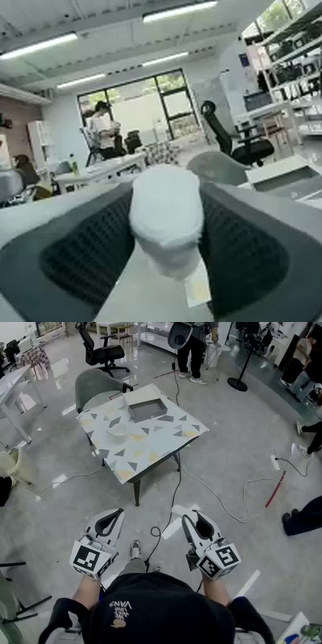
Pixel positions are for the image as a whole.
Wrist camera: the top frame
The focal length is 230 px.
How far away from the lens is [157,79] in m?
4.79

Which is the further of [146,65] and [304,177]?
[146,65]

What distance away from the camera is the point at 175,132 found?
501.6 cm

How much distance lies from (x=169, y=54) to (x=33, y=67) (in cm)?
297.3

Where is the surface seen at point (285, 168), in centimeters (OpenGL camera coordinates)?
(51.6, -5.4, -94.8)

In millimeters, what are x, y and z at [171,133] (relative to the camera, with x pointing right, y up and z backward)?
(213, 561, -5016)

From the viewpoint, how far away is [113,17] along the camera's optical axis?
3079 millimetres

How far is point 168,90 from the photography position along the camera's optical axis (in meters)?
4.85

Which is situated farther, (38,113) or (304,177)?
(38,113)

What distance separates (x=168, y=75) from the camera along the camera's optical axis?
4.80m

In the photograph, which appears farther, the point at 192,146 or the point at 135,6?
the point at 192,146

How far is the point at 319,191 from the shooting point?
77.8 centimetres

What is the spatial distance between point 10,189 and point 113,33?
430.8 cm

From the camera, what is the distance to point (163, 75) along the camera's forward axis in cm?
479.3

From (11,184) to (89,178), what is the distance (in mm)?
1964

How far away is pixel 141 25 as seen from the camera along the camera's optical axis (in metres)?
3.72

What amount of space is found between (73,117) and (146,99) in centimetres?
163.3
